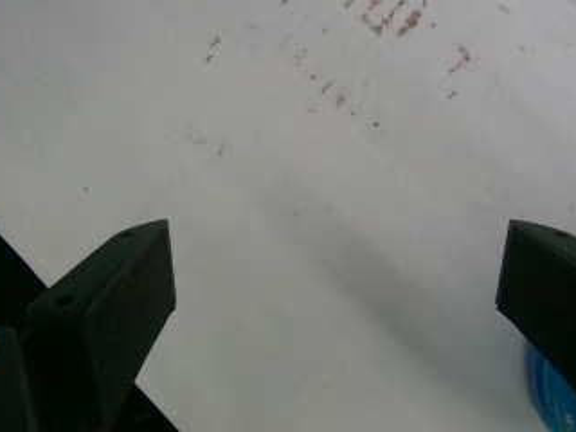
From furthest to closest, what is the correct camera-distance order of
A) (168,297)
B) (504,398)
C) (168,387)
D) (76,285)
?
(168,387), (504,398), (168,297), (76,285)

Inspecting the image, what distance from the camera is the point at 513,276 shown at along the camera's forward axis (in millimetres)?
90

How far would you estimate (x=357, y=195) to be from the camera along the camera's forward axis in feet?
0.659

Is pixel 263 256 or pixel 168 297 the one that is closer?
pixel 168 297

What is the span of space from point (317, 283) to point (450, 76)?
0.126 m

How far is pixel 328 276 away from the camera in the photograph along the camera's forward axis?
0.658 feet

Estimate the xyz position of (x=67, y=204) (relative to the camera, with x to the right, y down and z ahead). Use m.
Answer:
(-0.123, -0.007, 0.222)

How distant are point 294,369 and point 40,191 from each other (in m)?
0.172

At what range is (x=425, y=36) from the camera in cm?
20.0

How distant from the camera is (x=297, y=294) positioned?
0.202 meters

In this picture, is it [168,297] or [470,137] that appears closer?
[168,297]

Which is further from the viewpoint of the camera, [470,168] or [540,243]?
[470,168]

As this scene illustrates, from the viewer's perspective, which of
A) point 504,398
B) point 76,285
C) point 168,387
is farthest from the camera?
point 168,387

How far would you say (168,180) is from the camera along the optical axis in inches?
8.45

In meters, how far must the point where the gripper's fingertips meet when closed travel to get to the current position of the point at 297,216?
0.093

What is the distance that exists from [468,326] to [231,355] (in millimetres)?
121

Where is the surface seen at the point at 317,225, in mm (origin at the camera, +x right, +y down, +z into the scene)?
(15, 5, 203)

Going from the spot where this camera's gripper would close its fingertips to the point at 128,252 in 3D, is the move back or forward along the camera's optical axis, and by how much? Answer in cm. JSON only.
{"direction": "back", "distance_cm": 3.3}

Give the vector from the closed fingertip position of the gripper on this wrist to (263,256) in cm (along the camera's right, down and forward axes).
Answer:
(-2.5, 1.5, 9.4)

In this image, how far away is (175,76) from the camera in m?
0.217

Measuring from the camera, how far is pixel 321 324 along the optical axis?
200mm

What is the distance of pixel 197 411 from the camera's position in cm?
20.6

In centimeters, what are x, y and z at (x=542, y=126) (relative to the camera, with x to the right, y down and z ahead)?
(12.7, -4.5, 19.0)

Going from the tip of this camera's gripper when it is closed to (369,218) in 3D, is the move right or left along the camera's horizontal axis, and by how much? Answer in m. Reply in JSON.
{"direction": "right", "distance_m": 0.030}

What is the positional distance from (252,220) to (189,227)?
0.114 feet

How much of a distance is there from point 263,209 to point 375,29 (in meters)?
0.111

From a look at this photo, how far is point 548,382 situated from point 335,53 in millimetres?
187
